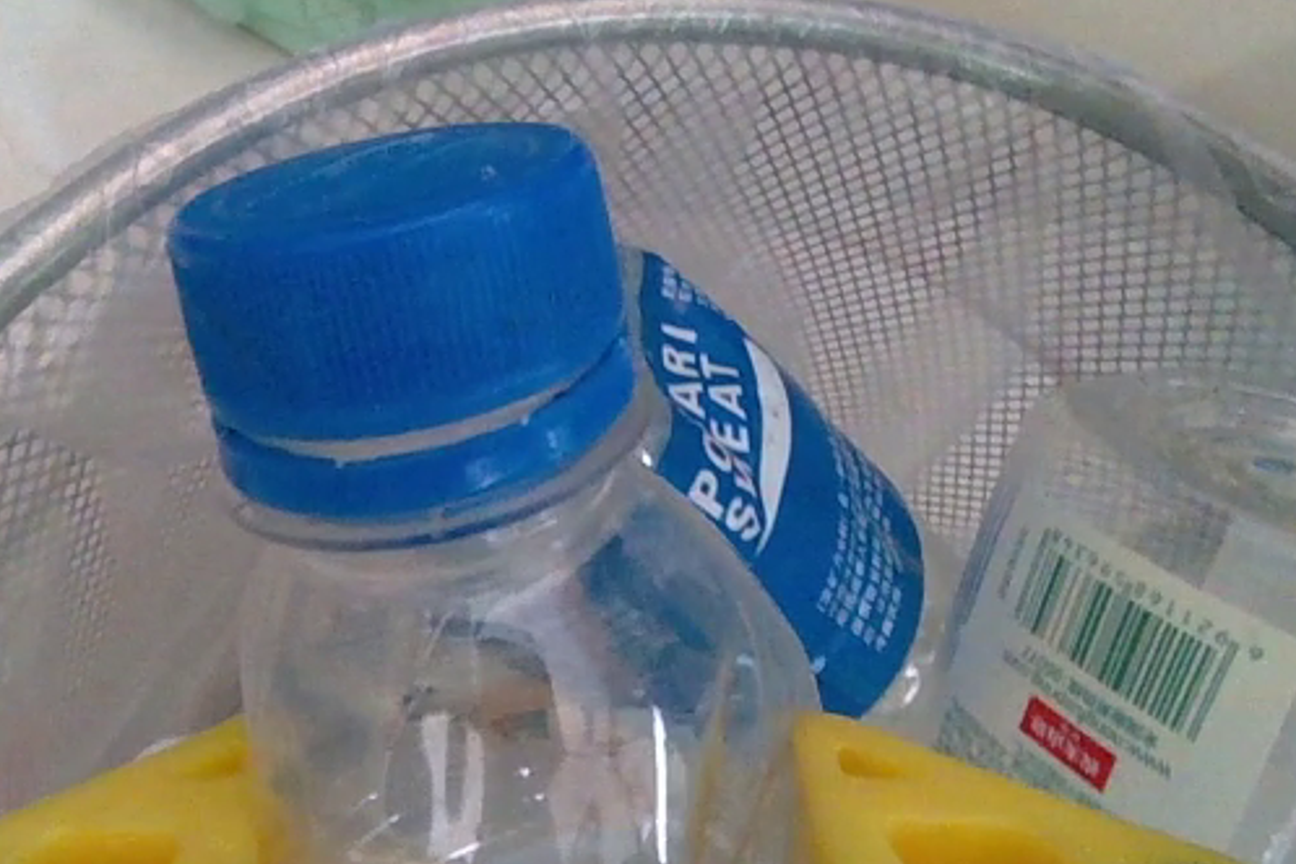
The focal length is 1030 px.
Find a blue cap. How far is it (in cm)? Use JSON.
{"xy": [409, 282], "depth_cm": 6.6}
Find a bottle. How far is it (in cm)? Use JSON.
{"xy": [524, 685], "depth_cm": 7.2}
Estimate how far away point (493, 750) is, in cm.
7.1
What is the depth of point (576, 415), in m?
0.07
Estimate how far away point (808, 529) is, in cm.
15.0
